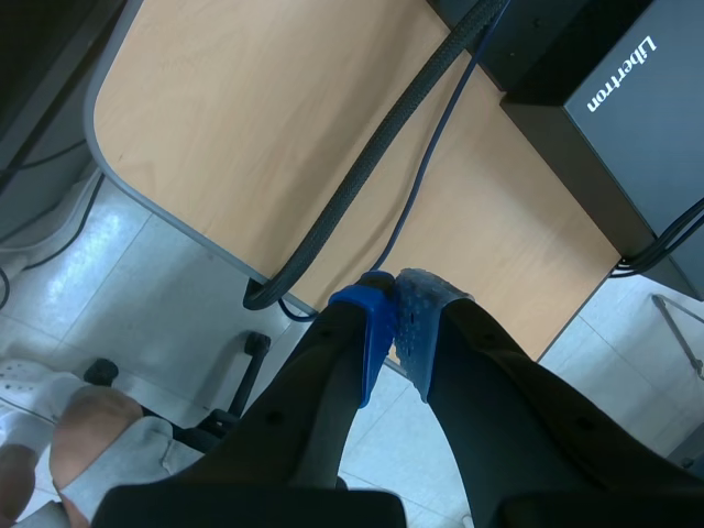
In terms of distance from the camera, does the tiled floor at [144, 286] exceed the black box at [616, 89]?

yes

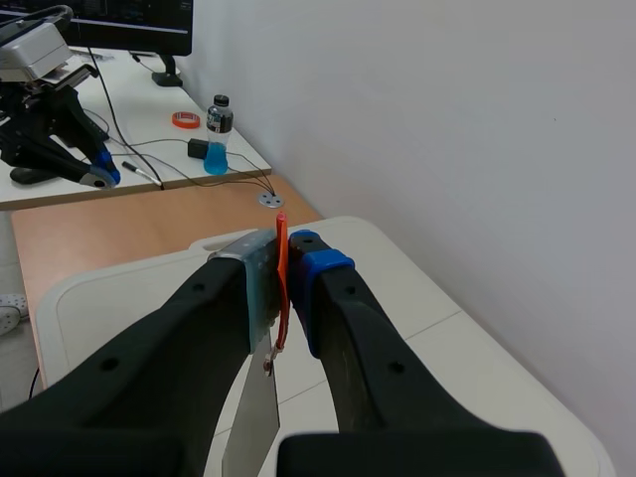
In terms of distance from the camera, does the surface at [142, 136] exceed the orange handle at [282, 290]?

yes

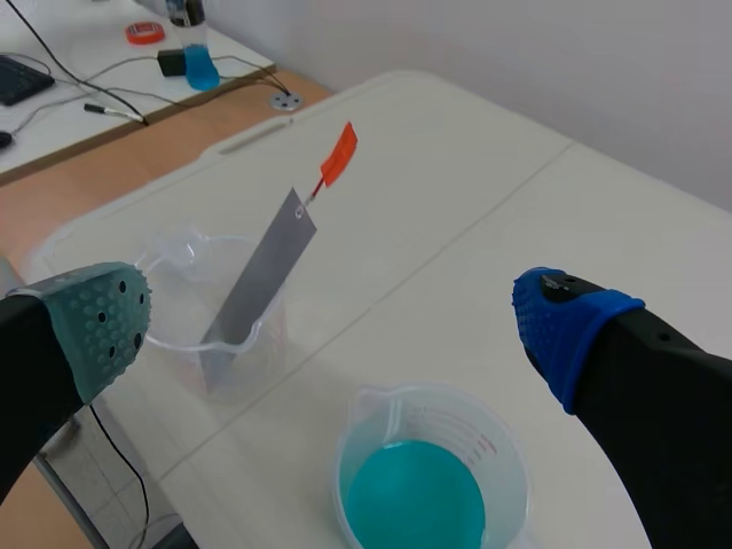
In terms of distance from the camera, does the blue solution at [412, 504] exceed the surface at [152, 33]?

no

